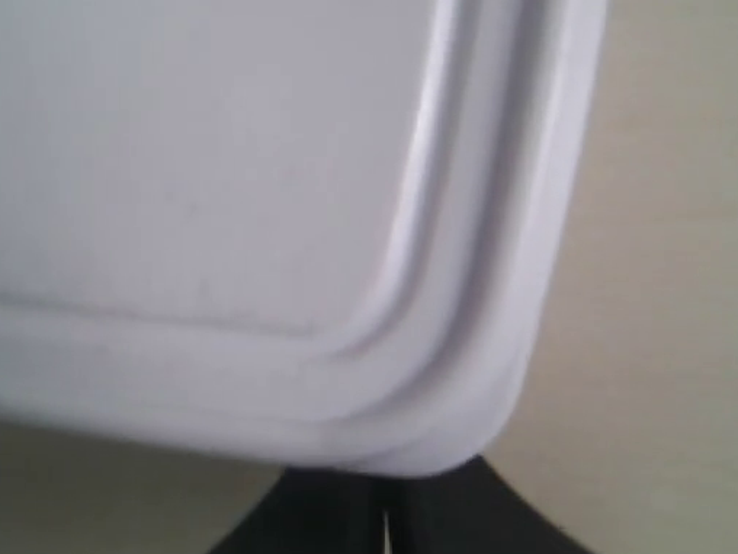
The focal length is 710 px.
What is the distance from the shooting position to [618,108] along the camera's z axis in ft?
0.45

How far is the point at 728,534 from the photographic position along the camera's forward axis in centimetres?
14.1

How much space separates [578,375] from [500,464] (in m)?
0.03

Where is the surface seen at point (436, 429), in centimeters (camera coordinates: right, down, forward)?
(0.9, 2.0, 9.5)

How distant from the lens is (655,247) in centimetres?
13.9

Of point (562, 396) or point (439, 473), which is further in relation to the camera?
point (562, 396)

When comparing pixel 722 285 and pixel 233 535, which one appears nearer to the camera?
pixel 233 535

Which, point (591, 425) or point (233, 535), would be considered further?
point (591, 425)

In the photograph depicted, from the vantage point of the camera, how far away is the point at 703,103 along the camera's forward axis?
0.13 metres

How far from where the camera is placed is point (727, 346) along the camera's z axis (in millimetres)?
138

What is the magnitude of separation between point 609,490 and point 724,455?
22 millimetres

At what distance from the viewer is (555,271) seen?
0.474ft

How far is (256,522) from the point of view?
0.08 metres

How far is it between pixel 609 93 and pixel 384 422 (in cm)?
8.1

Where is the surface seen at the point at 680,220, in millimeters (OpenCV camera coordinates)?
(60, -11, 137)

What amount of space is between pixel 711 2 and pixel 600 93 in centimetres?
2.5

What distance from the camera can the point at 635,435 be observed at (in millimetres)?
144

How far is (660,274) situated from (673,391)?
23 millimetres

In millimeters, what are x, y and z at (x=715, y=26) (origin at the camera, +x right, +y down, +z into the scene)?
(65, -47, 132)

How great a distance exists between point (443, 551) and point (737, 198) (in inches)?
3.87

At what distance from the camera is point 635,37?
0.14 meters
